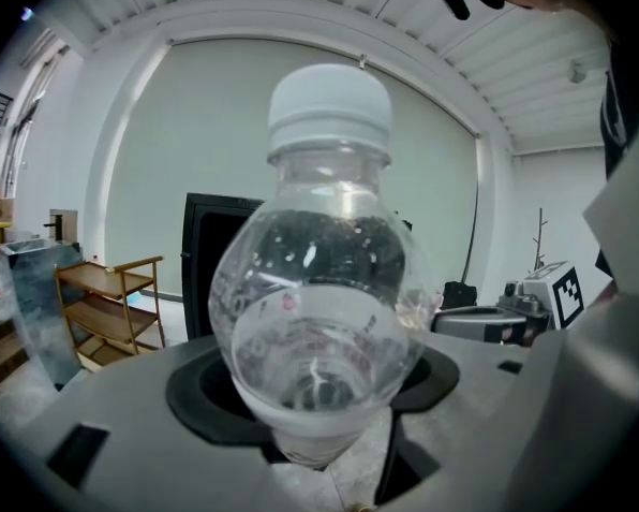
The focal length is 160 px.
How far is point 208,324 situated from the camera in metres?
0.294

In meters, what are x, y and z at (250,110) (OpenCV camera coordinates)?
(-0.475, -0.997, 0.820)

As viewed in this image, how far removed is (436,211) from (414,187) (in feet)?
1.283

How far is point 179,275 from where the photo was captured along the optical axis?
0.912m

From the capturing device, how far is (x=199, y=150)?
2.610ft

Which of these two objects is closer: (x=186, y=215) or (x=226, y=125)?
(x=186, y=215)

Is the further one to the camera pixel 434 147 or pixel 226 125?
pixel 434 147

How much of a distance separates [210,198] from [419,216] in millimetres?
1548

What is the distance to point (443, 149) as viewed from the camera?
126.7 centimetres

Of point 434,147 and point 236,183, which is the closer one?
point 236,183

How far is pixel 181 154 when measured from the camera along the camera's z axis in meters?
0.761

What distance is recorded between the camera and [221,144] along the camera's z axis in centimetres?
82.6

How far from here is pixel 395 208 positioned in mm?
1217

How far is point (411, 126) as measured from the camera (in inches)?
44.25

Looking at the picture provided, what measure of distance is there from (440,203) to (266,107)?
1.739m

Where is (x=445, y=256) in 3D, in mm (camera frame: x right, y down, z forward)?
(1379, 10, 1516)

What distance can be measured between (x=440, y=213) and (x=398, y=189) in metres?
0.610
